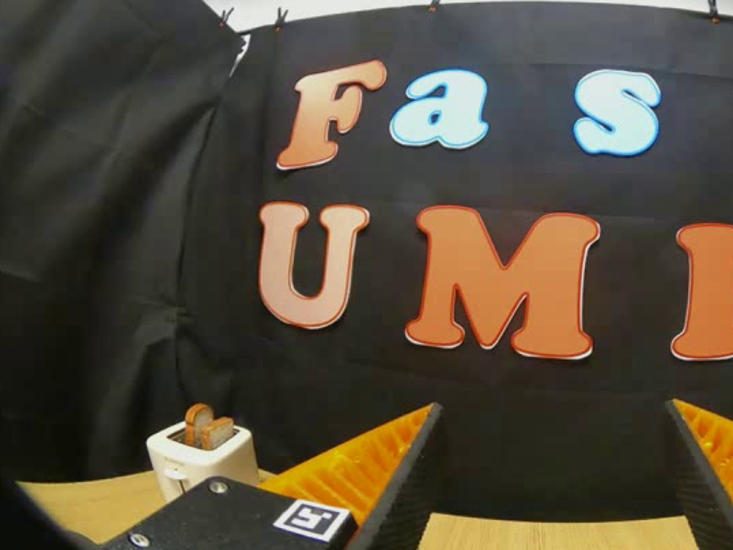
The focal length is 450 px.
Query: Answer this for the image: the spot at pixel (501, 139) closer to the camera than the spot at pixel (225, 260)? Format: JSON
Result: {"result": true}
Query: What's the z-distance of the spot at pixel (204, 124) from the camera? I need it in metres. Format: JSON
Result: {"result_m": 1.175}
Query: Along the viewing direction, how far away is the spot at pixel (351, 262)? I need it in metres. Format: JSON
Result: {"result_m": 0.919}
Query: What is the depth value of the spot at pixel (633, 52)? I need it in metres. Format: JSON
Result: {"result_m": 0.718}
